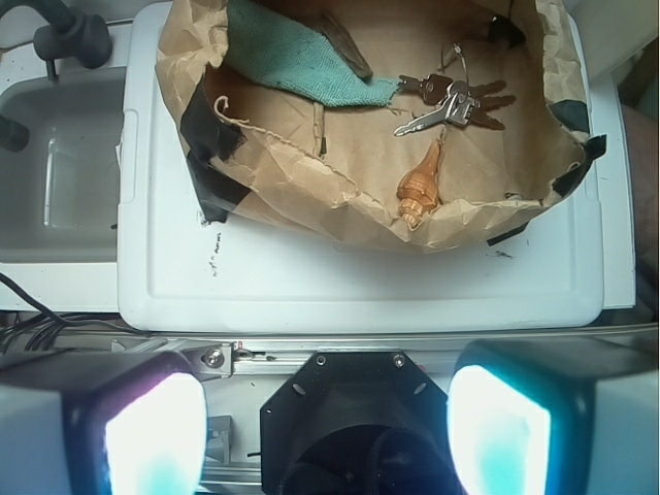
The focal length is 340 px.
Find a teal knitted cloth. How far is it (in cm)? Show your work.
Position in the image: (275, 52)
Opposite edges: (291, 90), (317, 33)
Span in the image = √((317 − 291)² + (90 − 33)²) = 63 px
True span ≈ 5.2 cm
Depth = focal length × true span / span in the image = 340 × 5.2 / 63 = 28.1 cm
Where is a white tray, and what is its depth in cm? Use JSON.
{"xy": [237, 275], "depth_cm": 28.5}
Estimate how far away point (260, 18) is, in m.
0.251
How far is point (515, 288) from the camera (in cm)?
28.1
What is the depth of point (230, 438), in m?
0.276
